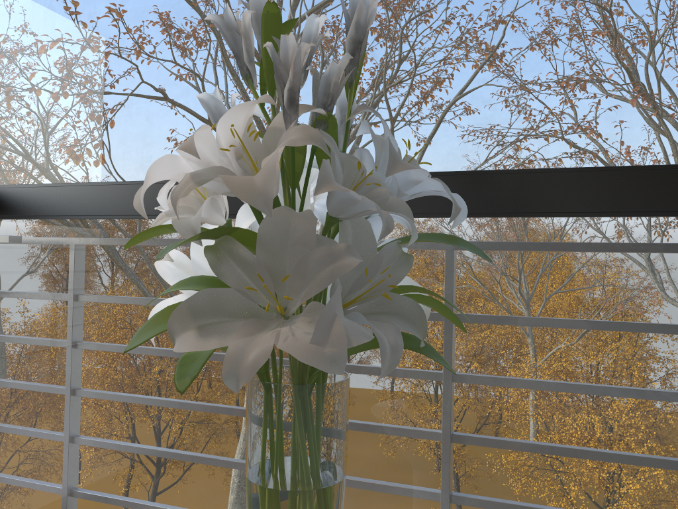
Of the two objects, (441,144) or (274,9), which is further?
(441,144)

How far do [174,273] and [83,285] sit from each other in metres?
5.57

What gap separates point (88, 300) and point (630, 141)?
499 centimetres

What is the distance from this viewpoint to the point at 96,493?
5.37 metres

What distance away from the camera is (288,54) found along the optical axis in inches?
26.2

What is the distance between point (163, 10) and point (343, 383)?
3.56 metres

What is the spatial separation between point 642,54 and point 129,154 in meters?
12.5

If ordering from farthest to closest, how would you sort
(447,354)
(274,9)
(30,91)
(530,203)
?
(30,91) → (447,354) → (530,203) → (274,9)

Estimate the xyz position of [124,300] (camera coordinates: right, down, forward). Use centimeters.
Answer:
(-213, 51, 581)

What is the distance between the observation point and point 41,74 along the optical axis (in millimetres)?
3925

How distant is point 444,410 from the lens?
4693 millimetres

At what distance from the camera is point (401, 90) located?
3303 millimetres

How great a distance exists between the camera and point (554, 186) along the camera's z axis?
1.12 metres

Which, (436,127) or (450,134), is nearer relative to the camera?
(450,134)

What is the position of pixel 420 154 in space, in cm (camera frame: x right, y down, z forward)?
(182, -210, 1315)

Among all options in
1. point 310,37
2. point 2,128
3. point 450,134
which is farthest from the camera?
point 2,128

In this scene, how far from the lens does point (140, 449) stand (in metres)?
5.47

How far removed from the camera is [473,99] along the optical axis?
10.1 feet

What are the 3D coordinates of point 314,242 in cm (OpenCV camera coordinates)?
(-3, -1, 65)

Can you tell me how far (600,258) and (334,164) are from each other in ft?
7.80

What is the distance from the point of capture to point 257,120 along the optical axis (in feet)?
41.6

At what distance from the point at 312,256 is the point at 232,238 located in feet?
0.31

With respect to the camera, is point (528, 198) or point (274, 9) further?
point (528, 198)
